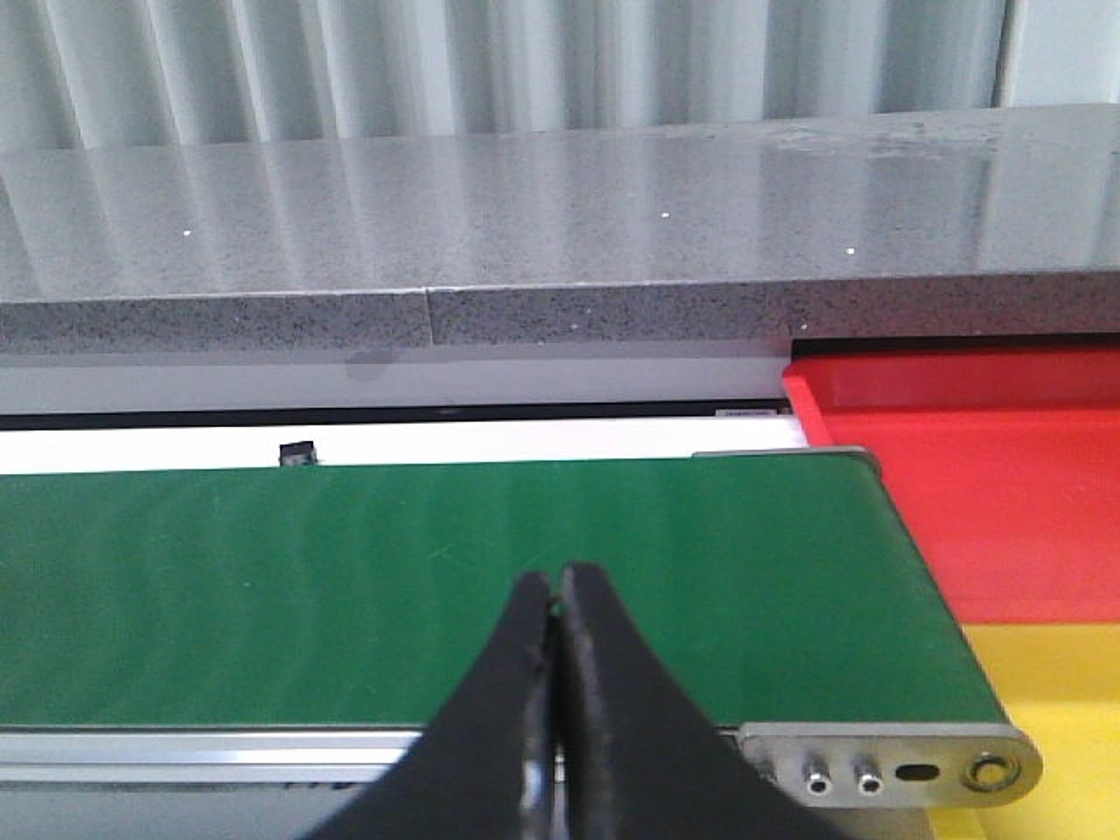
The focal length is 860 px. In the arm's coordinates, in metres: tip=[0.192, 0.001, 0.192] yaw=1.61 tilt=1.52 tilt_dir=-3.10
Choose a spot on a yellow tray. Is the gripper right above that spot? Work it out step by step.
Yellow tray: at (1059, 702)
Where the gripper would land: below the picture
Error right in the picture ≈ 0.167 m
Error up in the picture ≈ 0.160 m
Picture right, in the arm's axes = (cos(yaw), sin(yaw)) = (cos(1.61), sin(1.61)) = (-0.039, 0.999)
Picture up, in the arm's axes = (-sin(yaw), cos(yaw)) = (-0.999, -0.039)
Move = error right × picture right + error up × picture up = 0.167 × (-0.039, 0.999) + 0.160 × (-0.999, -0.039) = (-0.166, 0.161) m
Target = tip + move = (0.192, 0.001) + (-0.166, 0.161) = (0.026, 0.162) m
Length of the move = √((-0.166)² + 0.161²) = 0.231 m
Lined up (within 0.02 m)? 0.231 ≥ 0.02, so no
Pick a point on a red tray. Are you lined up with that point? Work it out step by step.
Red tray: at (982, 473)
Where the gripper would land: below the picture
Error right in the picture ≈ 0.211 m
Error up in the picture ≈ 0.321 m
Picture right, in the arm's axes = (cos(yaw), sin(yaw)) = (cos(1.61), sin(1.61)) = (-0.039, 0.999)
Picture up, in the arm's axes = (-sin(yaw), cos(yaw)) = (-0.999, -0.039)
Move = error right × picture right + error up × picture up = 0.211 × (-0.039, 0.999) + 0.321 × (-0.999, -0.039) = (-0.329, 0.198) m
Target = tip + move = (0.192, 0.001) + (-0.329, 0.198) = (-0.137, 0.199) m
Length of the move = √((-0.329)² + 0.198²) = 0.384 m
Lined up (within 0.02 m)? 0.384 ≥ 0.02, so no
